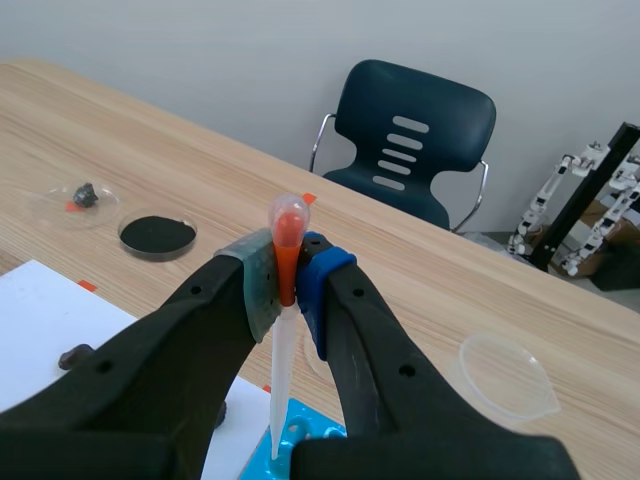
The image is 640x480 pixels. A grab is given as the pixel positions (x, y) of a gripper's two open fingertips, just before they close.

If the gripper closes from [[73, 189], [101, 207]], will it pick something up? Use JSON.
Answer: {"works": true}

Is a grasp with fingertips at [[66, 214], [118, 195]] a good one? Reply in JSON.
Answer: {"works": false, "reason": "slips"}

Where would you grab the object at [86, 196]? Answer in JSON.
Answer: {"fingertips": [[58, 208], [109, 189]]}

